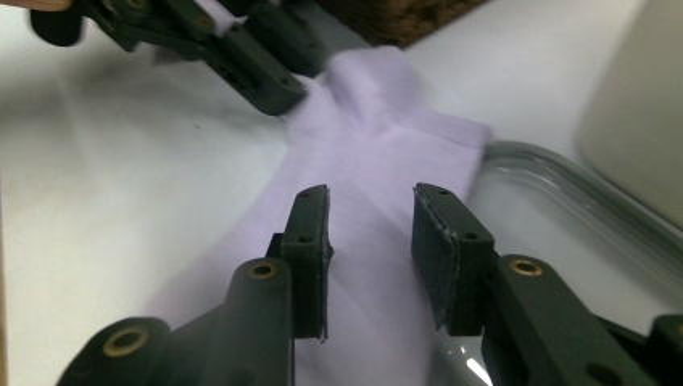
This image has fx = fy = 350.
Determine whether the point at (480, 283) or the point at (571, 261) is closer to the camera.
The point at (480, 283).
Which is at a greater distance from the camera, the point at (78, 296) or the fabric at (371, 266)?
The point at (78, 296).
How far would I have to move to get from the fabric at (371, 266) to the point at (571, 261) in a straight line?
68 millimeters.
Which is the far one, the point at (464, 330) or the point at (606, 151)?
The point at (606, 151).
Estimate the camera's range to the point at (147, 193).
152 millimeters.
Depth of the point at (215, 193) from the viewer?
147 millimeters.
